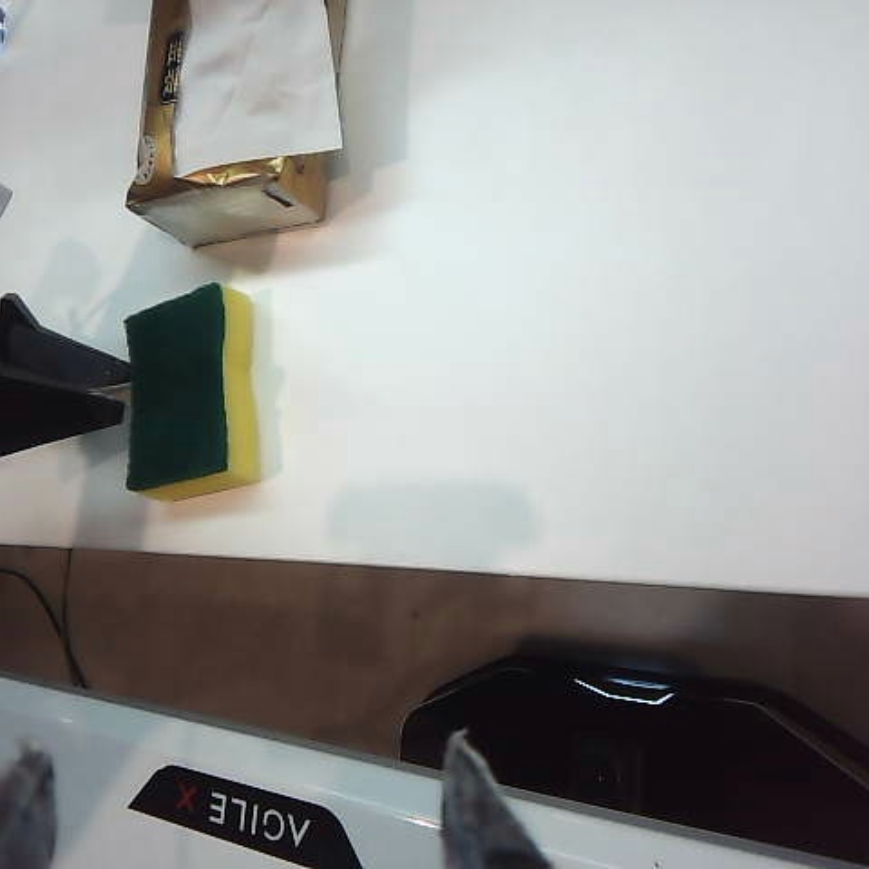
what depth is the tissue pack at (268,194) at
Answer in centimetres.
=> Approximately 40.6 centimetres.
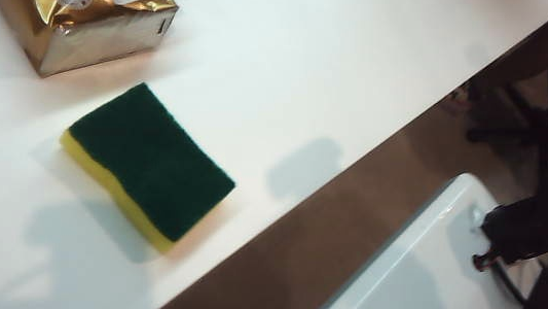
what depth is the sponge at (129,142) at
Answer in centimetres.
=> Approximately 31.7 centimetres.
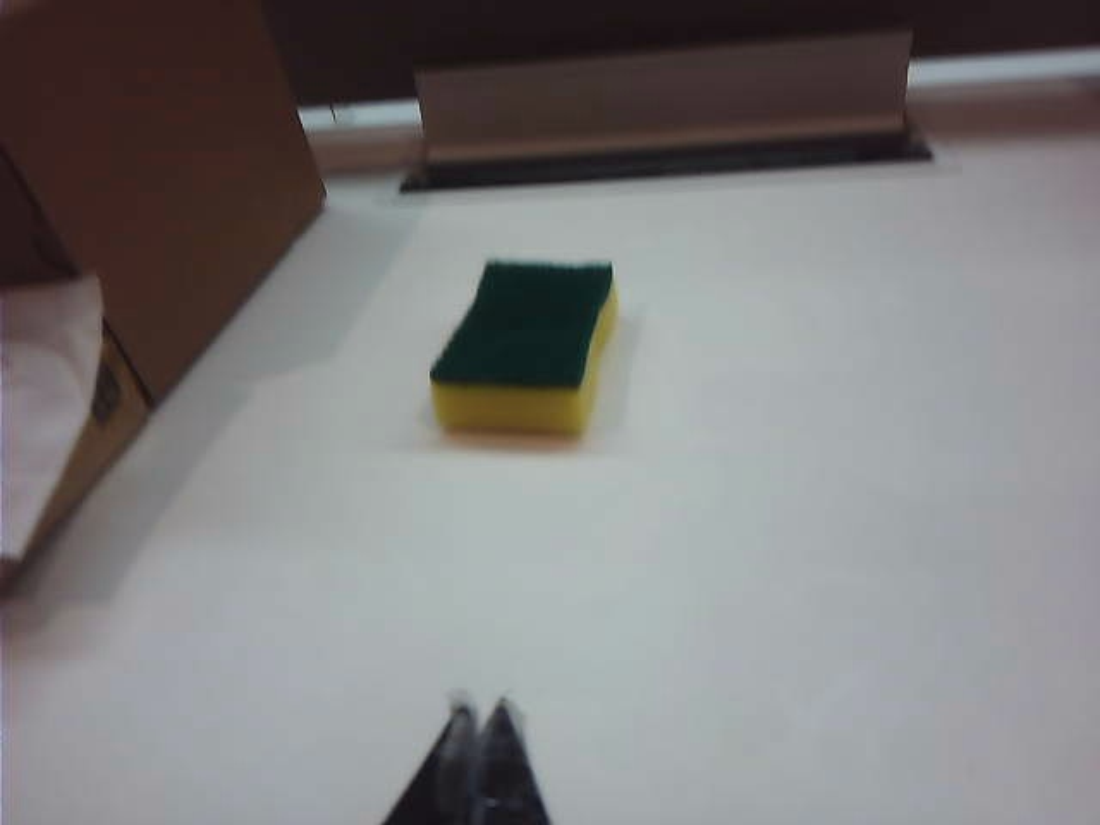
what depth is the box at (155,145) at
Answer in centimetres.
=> Approximately 39.5 centimetres.
